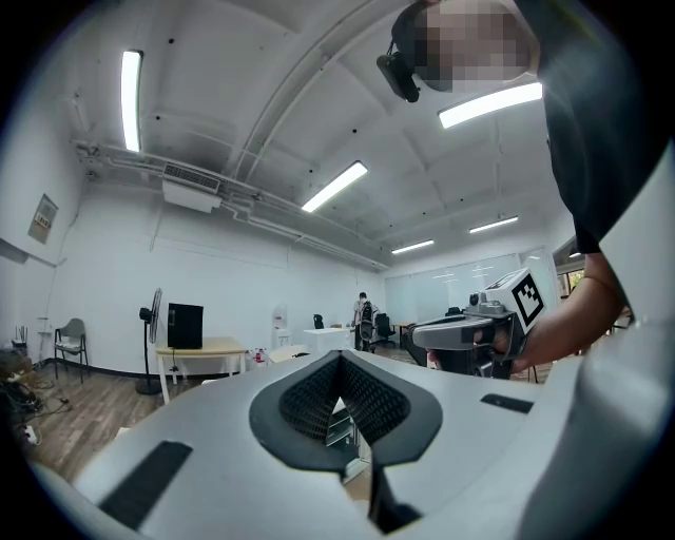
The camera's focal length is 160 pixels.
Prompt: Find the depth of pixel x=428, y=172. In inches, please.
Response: 105.2 inches

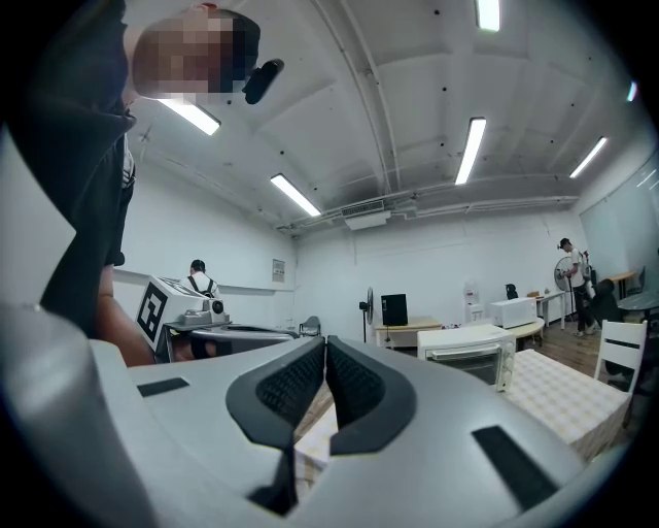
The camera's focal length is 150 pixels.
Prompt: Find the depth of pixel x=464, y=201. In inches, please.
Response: 106.0 inches

